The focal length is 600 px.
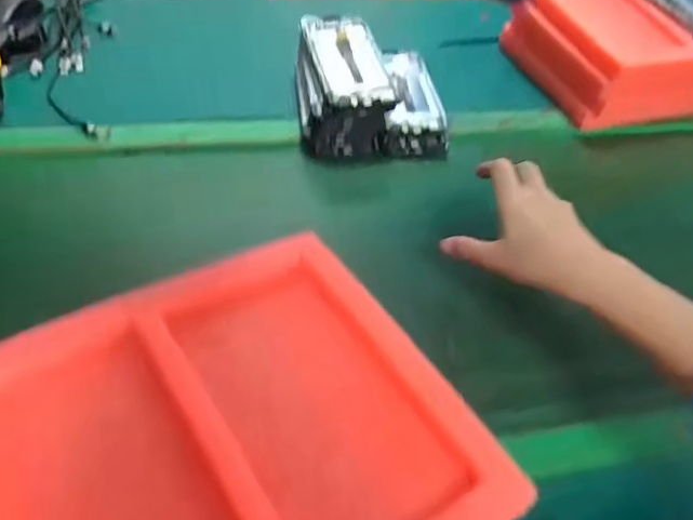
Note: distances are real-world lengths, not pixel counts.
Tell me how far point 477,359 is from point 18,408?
32.6cm

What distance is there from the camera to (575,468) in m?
0.445

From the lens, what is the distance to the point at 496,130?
27.48 inches

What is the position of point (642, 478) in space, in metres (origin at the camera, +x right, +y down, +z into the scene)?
(0.207, 0.152, 0.416)

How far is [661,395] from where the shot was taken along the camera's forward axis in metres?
0.412

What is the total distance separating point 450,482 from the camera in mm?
284

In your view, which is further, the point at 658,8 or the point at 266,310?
the point at 658,8

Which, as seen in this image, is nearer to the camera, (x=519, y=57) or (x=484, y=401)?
(x=484, y=401)

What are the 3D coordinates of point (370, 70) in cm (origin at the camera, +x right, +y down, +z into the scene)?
(2.5, -20.0, 62.8)

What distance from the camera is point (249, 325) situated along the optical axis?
13.57 inches

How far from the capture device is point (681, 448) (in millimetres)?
402

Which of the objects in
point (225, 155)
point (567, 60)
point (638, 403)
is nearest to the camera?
point (638, 403)

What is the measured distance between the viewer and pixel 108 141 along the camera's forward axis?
2.004ft

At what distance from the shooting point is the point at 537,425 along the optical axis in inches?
18.26

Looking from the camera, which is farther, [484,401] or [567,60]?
[567,60]

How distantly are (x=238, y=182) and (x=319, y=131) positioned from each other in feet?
0.321

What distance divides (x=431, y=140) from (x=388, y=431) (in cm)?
40.3

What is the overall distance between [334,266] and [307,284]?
24 mm

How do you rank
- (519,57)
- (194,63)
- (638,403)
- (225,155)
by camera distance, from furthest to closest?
(194,63) → (519,57) → (225,155) → (638,403)

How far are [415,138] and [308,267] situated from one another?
0.308 metres

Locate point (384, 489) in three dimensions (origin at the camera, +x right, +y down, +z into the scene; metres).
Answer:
(0.018, 0.107, 0.283)

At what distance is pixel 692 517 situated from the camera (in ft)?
1.290

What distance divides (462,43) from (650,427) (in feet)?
2.706
